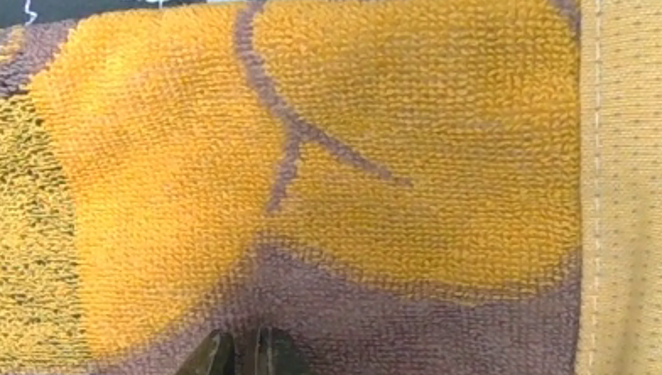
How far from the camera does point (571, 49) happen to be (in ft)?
0.41

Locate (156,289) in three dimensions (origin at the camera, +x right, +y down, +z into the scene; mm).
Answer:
(-37, 22, 153)

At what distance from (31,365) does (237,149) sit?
0.244 ft

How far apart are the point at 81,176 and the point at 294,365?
0.07m

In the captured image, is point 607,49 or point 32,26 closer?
point 607,49

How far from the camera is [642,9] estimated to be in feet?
0.41

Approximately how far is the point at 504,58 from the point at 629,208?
0.03m

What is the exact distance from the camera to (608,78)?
12.6 centimetres

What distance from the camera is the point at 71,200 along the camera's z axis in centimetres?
15.4

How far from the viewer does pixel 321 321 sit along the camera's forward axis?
0.479ft

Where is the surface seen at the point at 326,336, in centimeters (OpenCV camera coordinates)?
(-0.1, 3.0, 14.6)

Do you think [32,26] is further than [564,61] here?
Yes

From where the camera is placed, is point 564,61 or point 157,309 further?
point 157,309

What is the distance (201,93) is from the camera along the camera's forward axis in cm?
14.1

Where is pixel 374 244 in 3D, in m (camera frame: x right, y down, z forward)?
(0.008, 0.011, 0.141)

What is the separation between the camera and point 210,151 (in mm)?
144

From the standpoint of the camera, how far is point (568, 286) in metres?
0.13

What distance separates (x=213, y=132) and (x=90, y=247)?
4.0cm

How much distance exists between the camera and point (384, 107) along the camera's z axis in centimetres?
13.4
